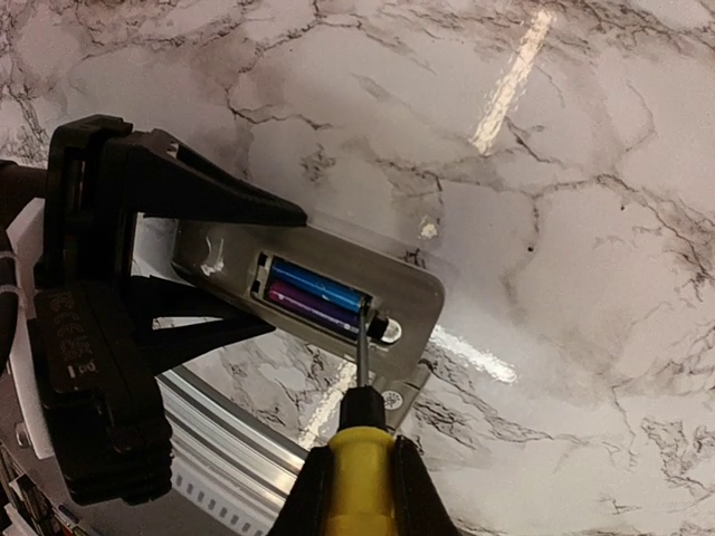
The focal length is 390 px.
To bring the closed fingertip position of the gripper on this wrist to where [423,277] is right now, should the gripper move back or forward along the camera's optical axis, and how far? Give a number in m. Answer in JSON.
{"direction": "forward", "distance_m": 0.055}

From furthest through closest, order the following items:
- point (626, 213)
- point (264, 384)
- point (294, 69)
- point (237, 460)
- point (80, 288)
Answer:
point (237, 460) → point (264, 384) → point (294, 69) → point (626, 213) → point (80, 288)

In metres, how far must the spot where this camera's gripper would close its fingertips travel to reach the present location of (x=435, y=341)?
0.09

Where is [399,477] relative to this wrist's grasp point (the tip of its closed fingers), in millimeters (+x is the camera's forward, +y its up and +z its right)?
(-17, 4, 9)

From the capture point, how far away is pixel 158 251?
206 mm

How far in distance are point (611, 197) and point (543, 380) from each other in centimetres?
8.8

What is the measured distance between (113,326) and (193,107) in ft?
0.48

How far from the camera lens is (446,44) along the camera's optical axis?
138 mm

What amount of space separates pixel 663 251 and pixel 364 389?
14.1 cm

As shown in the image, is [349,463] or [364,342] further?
[364,342]

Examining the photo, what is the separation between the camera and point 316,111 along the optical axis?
0.16 m

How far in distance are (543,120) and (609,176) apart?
37mm

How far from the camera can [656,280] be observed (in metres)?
0.13

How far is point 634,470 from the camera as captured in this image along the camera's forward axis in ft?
0.50

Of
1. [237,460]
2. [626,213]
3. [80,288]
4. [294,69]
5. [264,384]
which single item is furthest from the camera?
[237,460]

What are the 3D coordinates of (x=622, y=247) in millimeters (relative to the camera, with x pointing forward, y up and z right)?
(135, 8, 116)

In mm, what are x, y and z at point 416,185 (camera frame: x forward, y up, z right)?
(157, 33, 28)

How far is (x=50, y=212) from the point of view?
9.8 centimetres

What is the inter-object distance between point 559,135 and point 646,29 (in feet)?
0.23

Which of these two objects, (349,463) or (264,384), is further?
(264,384)

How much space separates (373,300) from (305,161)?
2.73 inches

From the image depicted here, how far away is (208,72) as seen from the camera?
172 millimetres

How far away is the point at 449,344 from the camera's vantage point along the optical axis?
0.17 metres

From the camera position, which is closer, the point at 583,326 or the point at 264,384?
the point at 583,326

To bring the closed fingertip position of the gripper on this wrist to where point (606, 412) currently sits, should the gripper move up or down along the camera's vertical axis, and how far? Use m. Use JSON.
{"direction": "down", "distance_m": 0.022}

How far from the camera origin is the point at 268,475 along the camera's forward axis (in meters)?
0.22

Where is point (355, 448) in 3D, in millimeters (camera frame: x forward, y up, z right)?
(86, -44, 2)
